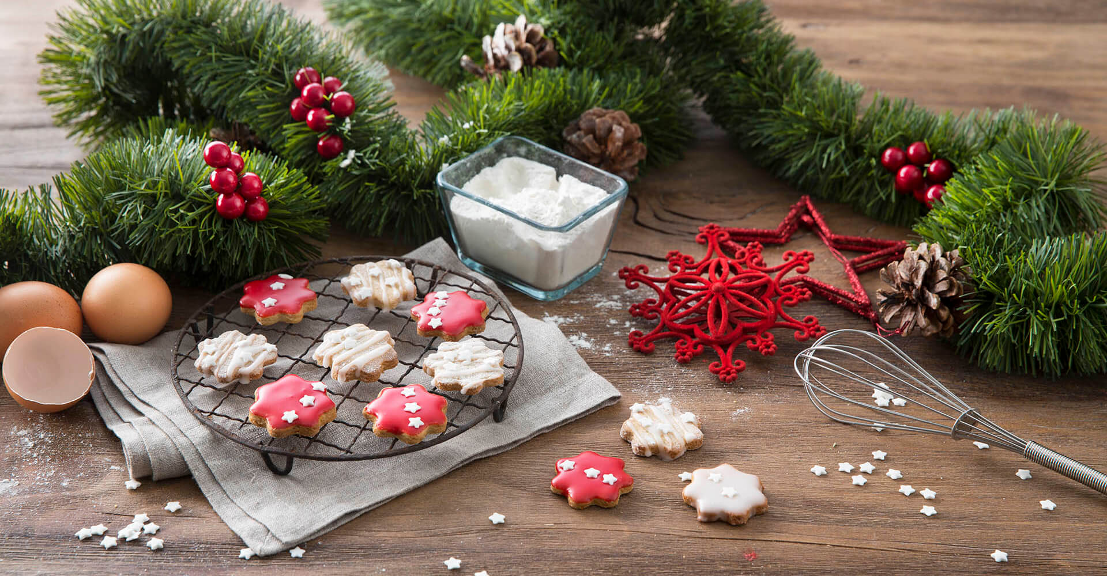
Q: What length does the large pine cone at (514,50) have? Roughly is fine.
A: about 7cm
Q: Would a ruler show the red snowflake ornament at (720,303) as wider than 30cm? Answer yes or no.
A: no
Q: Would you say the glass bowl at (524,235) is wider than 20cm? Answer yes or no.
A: no
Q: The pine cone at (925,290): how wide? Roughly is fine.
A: about 6cm
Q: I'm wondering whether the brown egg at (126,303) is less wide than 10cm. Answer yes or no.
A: yes
